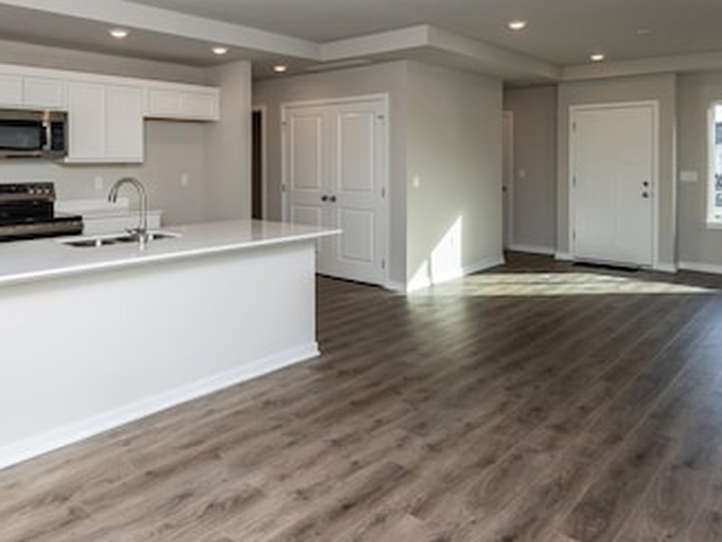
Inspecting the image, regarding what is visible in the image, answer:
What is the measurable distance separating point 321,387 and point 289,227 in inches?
48.3

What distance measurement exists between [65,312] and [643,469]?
2750 millimetres

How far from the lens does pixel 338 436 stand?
3463mm

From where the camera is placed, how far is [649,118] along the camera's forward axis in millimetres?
8733

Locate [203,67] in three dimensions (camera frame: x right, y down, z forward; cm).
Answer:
(-169, -215, 705)

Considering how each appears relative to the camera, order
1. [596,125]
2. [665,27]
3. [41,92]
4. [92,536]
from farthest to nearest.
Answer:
[596,125]
[665,27]
[41,92]
[92,536]

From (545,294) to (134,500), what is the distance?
533cm

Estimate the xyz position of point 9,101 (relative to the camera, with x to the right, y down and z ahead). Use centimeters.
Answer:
(-278, -135, 506)

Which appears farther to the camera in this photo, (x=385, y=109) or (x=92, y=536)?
(x=385, y=109)

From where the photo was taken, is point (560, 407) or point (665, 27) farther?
point (665, 27)

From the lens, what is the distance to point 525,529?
2680 millimetres

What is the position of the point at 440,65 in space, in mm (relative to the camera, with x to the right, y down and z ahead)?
(802, -2176, 7412)

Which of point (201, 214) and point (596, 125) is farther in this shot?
point (596, 125)

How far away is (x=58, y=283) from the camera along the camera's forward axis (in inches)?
122

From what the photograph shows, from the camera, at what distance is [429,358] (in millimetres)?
4866

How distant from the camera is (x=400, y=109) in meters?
7.05

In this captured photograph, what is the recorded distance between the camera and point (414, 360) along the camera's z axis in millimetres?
4806

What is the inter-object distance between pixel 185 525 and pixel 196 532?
0.07 metres

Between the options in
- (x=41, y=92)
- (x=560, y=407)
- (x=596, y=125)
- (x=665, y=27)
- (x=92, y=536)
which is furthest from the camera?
(x=596, y=125)

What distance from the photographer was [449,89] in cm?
775

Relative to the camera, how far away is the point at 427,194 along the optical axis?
7499 mm

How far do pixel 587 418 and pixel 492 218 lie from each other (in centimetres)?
521

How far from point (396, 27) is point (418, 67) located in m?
1.06
